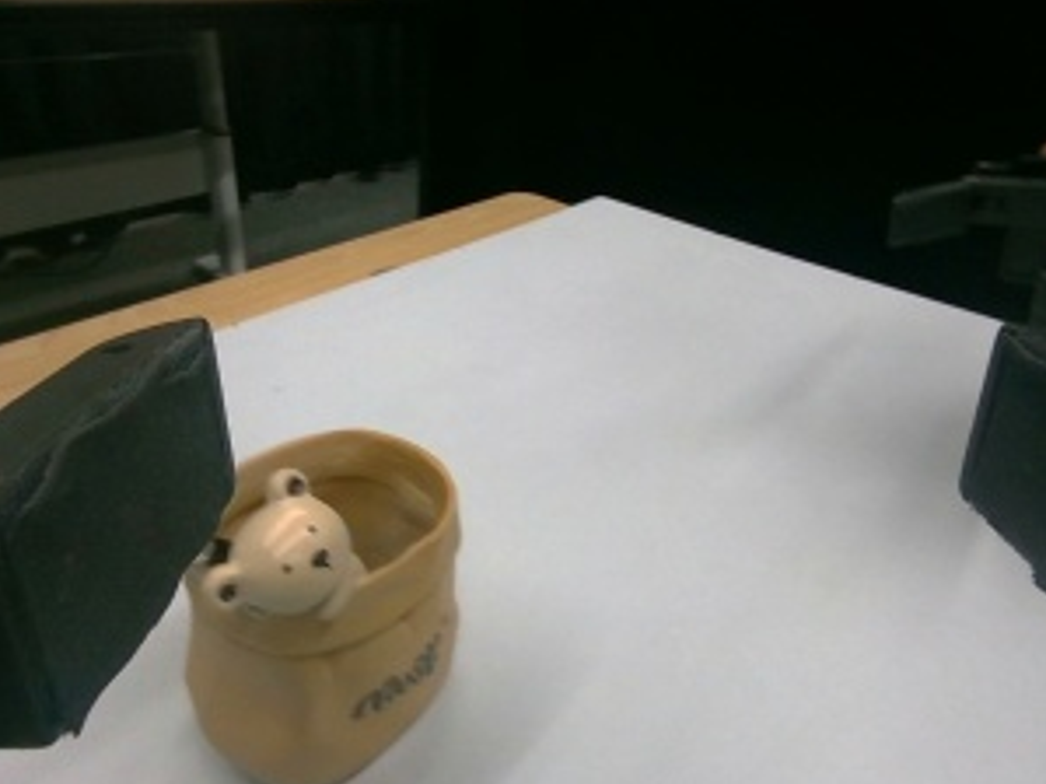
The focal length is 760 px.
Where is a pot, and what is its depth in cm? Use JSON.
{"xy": [330, 642], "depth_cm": 19.7}
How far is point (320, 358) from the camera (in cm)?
44.0
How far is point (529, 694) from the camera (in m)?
0.261
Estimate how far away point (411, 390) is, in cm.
42.0
